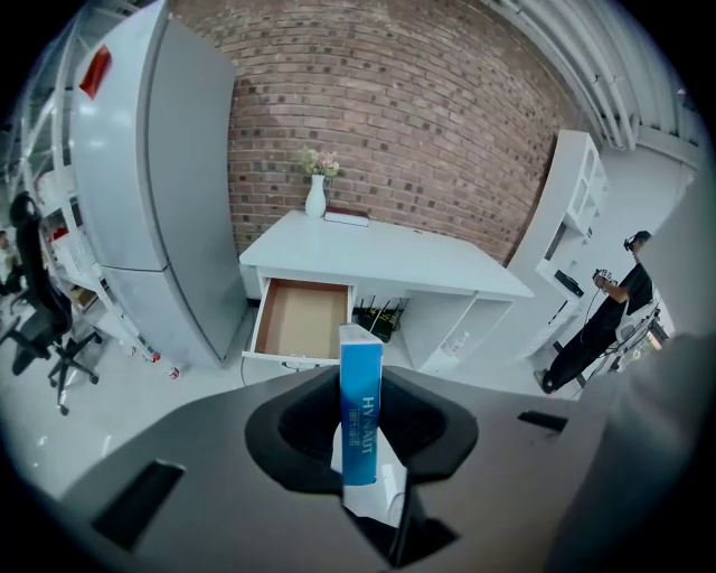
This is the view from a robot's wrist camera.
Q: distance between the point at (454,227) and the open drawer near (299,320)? ~122.8 cm
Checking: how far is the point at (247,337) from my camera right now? ~109.0 cm
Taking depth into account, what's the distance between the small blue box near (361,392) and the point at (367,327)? ~128.2 cm
